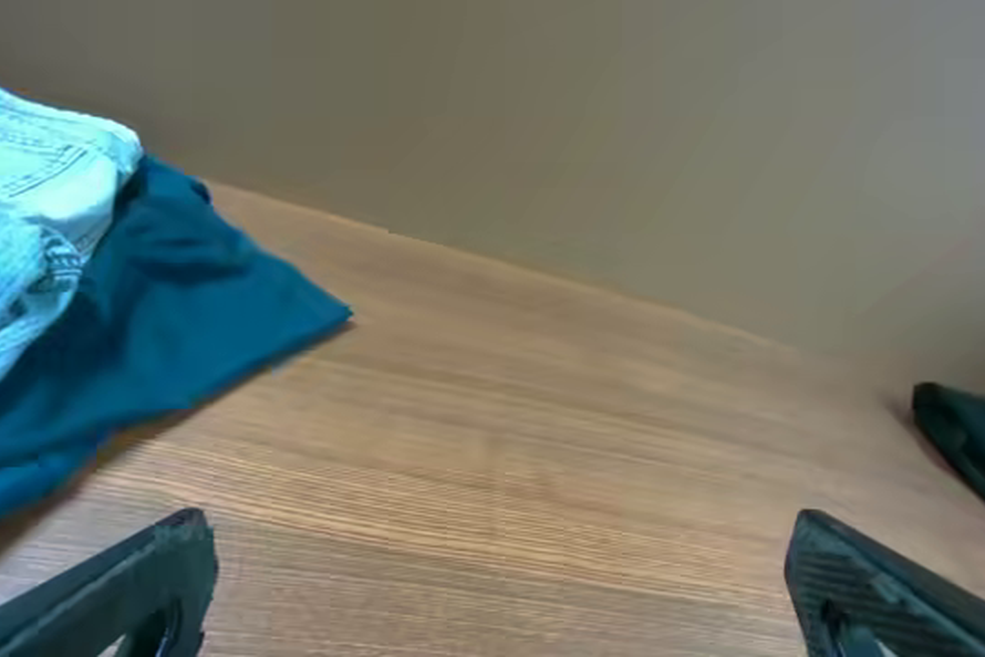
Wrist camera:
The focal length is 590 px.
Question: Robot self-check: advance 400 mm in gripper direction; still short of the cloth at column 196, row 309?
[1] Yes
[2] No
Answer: 2

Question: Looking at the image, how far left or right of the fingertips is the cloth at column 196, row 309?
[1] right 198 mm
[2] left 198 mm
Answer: 2

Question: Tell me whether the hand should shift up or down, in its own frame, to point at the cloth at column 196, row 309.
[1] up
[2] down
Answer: 2

